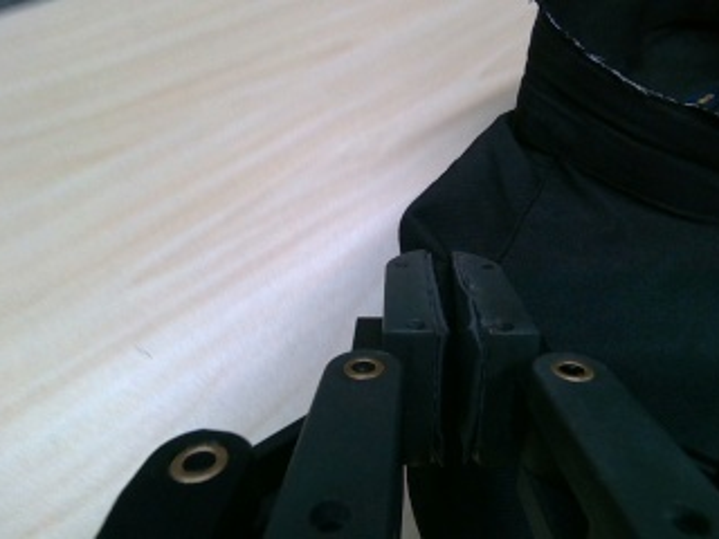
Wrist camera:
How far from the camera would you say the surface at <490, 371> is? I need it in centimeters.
7.8

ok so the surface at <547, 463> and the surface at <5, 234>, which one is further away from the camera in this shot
surface at <5, 234>

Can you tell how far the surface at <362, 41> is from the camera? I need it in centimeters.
24.6

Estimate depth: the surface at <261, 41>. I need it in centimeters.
24.6

